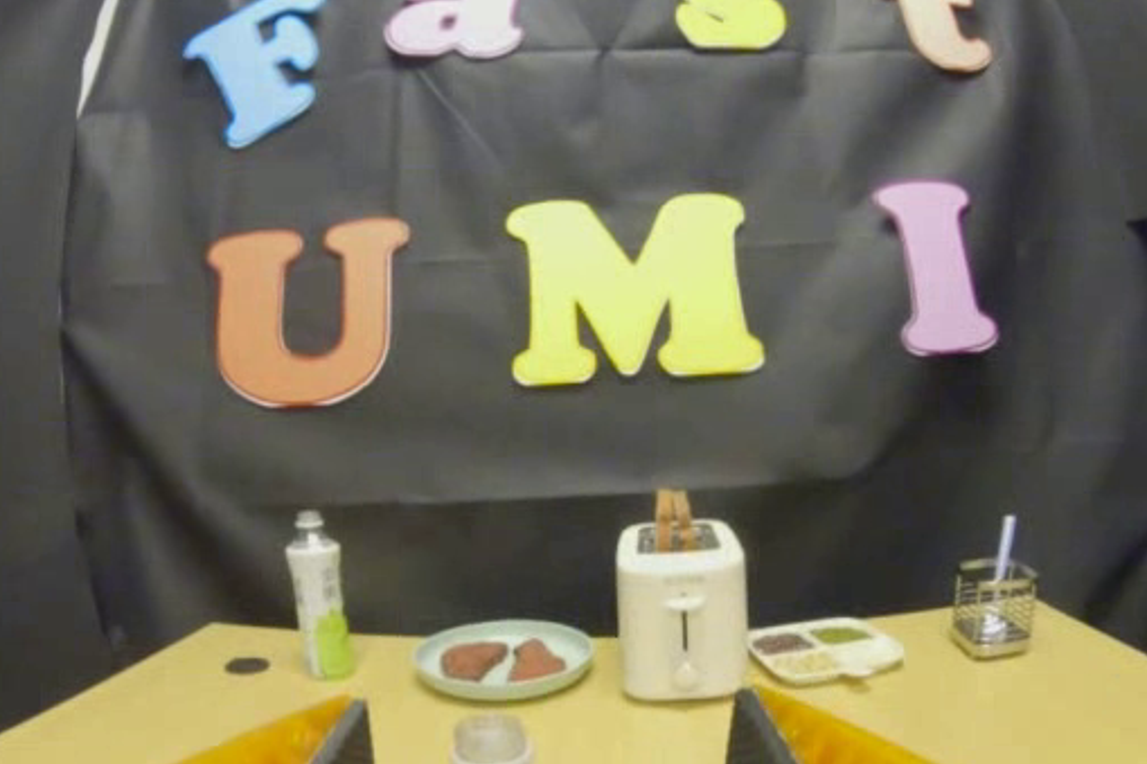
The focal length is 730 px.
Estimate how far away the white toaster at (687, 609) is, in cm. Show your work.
Physical span ~ 12.0 cm
Edge pixels: (619, 613), (745, 607)
Apparent span = sqrt((745 - 619)**2 + (613 - 607)**2) = 126 px
Distance from the camera = focal length * physical span / apparent span = 730 * 12.0 / 126 = 69.5 cm
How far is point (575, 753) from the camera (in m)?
0.545
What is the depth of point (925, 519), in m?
0.954
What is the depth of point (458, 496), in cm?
96.6
